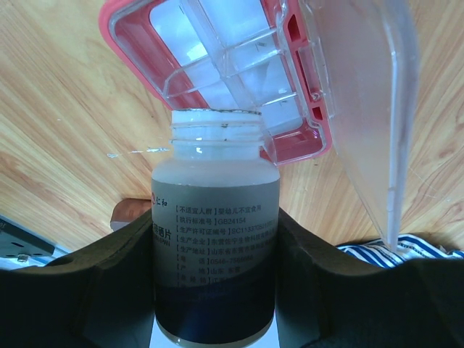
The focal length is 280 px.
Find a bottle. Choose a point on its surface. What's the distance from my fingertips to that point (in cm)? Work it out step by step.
Where the fingertips would meet: pixel (217, 209), depth ≈ 14.9 cm
Bottle: pixel (214, 192), depth ≈ 8.9 cm
Forward = object depth - fingertip depth = 8.9 - 14.9 = -6.0 cm
Right of the fingertips ≈ 0.2 cm
Down from the fingertips ≈ -1.3 cm
Distance = √(forward² + right² + down²) = √((-6.0)² + 0.2² + (-1.3)²) = 6.1 cm
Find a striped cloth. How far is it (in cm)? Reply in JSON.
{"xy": [374, 253], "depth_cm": 31.1}
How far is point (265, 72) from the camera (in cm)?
12.7
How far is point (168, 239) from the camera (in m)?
0.097
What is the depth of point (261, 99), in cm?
14.0
